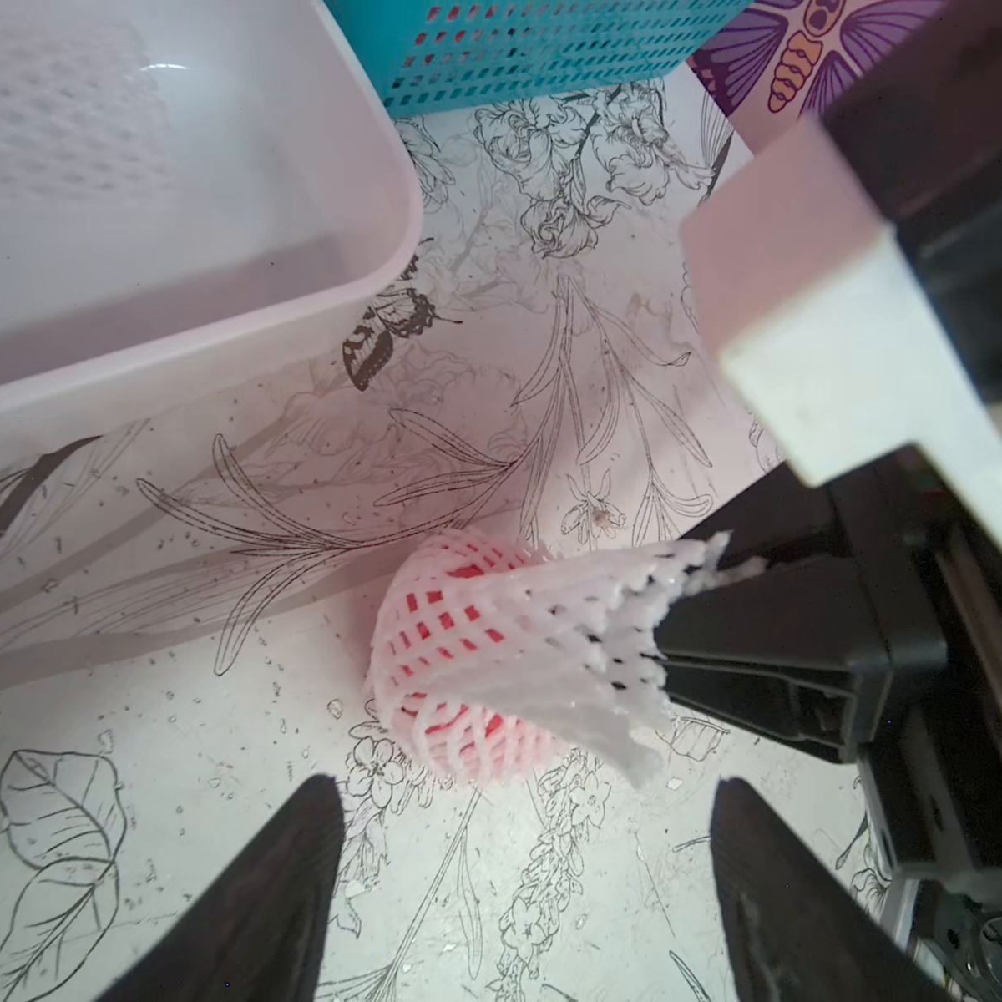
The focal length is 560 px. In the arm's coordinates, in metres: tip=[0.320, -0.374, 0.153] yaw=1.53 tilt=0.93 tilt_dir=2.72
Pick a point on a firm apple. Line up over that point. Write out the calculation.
Firm apple: at (442, 619)
Going straight down, the gripper lands at: (367, 764)
Offset right in the image ≈ 0.000 m
Offset up in the image ≈ 0.039 m
Image right, in the arm's axes = (cos(yaw), sin(yaw)) = (cos(1.53), sin(1.53)) = (0.041, 0.999)
Image up, in the arm's axes = (-sin(yaw), cos(yaw)) = (-0.999, 0.041)
Move = offset right * image right + offset up * image up = 0.000 * (0.041, 0.999) + 0.039 * (-0.999, 0.041) = (-0.039, 0.002) m
Goal = tip + move = (0.320, -0.374) + (-0.039, 0.002) = (0.281, -0.372) m
Distance to move = sqrt((-0.039)^2 + 0.002^2) = 0.039 m
Lined up already (within 0.02 m)? 0.039 >= 0.02, so no
